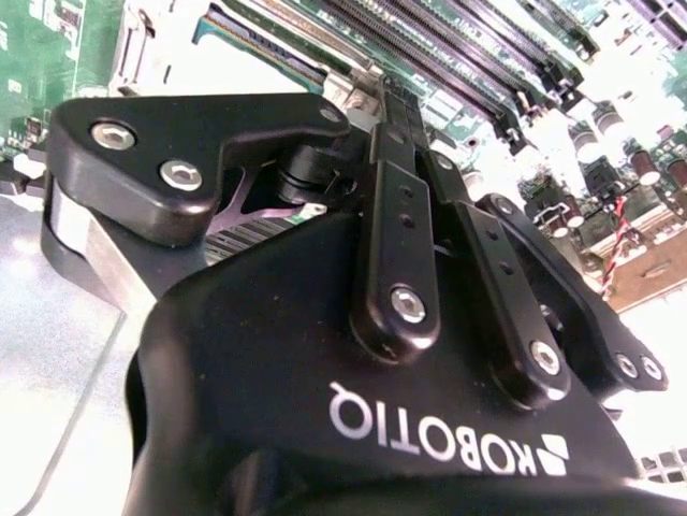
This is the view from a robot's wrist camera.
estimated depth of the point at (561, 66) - 128 mm
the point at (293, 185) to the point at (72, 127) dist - 49 mm
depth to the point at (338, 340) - 61 mm
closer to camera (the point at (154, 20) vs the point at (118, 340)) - the point at (154, 20)
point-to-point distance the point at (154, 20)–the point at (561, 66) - 124 mm
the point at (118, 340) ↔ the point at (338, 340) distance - 149 mm
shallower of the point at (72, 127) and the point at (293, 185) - the point at (72, 127)
